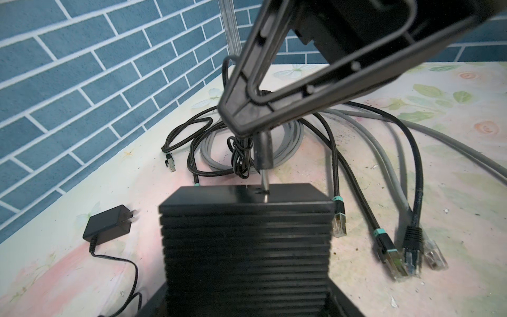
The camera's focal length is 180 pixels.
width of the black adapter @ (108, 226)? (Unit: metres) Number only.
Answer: 0.040
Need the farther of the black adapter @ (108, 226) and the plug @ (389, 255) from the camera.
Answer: black adapter
